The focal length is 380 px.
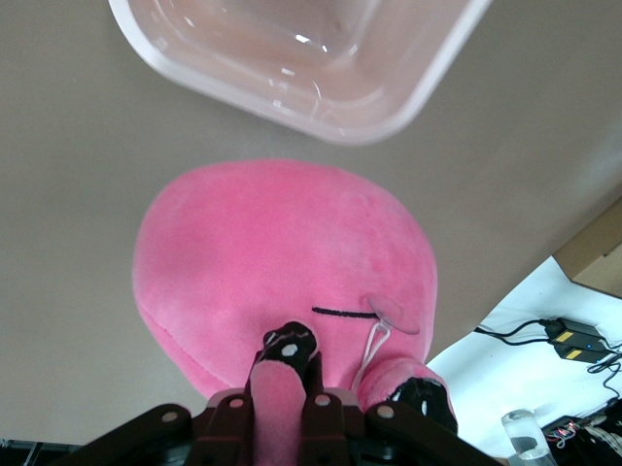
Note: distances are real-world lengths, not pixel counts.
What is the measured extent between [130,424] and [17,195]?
20.00 inches

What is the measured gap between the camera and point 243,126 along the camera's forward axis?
1.461 feet

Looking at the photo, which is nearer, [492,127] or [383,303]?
[383,303]

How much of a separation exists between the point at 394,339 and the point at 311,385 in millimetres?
67

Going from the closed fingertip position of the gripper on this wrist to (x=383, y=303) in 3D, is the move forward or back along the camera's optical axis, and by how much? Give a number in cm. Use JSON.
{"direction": "forward", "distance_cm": 2.4}

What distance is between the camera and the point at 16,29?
363mm

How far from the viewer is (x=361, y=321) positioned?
0.183 meters

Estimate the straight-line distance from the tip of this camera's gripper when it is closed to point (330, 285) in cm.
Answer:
4.6

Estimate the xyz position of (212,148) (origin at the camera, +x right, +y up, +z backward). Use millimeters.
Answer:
(-124, 106, -460)

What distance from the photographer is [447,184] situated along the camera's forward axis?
20.50 inches

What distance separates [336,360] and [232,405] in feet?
0.225

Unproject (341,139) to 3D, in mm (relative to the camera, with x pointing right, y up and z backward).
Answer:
(23, 78, -310)

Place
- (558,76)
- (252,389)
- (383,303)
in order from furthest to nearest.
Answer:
(558,76) → (383,303) → (252,389)

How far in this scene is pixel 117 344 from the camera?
691 mm

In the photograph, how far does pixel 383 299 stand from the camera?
0.620 feet

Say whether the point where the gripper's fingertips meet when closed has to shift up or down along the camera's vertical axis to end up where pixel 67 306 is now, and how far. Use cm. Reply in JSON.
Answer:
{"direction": "down", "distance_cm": 5.9}

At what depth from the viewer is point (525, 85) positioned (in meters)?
0.439

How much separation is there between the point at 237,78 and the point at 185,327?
0.204 metres

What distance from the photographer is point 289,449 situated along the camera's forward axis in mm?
99

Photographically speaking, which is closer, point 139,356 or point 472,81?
point 472,81

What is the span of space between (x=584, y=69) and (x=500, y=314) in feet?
1.496

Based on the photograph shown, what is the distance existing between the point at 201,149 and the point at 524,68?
0.389 m

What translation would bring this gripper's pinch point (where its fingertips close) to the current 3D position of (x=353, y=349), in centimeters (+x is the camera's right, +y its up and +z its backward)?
(3.0, 0.5, -1.4)

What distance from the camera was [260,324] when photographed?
6.95 inches

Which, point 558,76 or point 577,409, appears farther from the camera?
point 577,409

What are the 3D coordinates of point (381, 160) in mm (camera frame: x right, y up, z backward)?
(89, 96, -489)

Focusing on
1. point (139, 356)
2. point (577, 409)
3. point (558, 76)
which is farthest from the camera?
point (577, 409)
